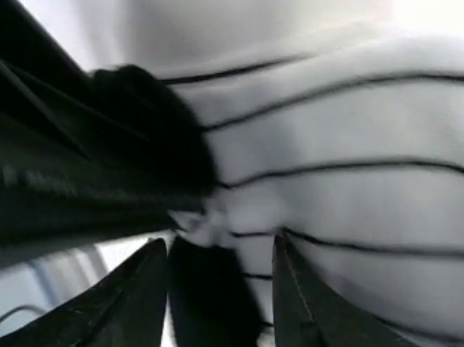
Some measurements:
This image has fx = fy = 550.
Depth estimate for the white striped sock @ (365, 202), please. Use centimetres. 12.7 cm
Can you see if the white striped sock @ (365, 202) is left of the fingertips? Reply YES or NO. NO
